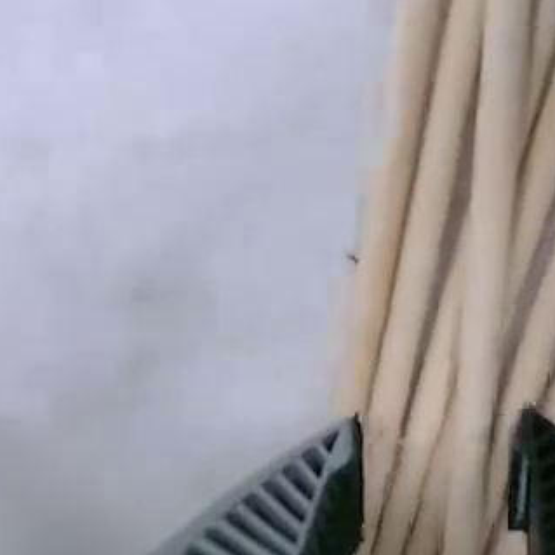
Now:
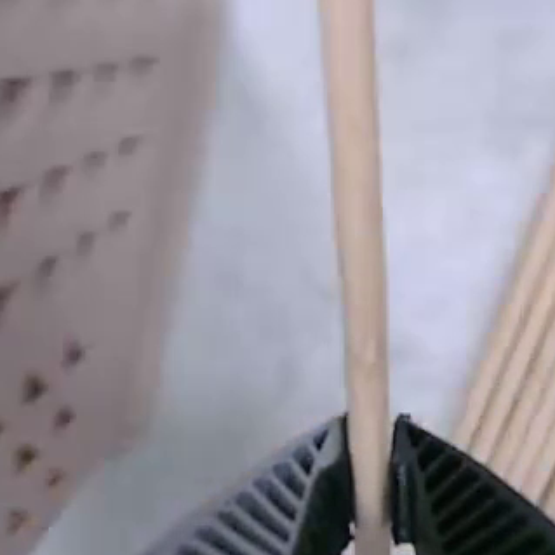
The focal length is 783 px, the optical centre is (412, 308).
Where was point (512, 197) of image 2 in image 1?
hidden
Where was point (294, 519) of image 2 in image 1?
on the gripper
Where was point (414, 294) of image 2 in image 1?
out of view
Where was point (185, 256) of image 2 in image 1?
out of view
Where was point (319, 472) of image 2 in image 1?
on the gripper
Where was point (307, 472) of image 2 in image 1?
on the gripper
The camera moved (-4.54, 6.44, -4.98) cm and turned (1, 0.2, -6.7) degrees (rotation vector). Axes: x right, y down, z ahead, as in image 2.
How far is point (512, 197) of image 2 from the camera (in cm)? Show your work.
Same point in image 1: hidden, so can't triangulate
Depth by eye ≈ 19.3 cm
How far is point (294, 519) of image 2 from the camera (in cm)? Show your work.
Same point in image 1: it moves with the camera, so can't triangulate
Depth by eye ≈ 10.7 cm
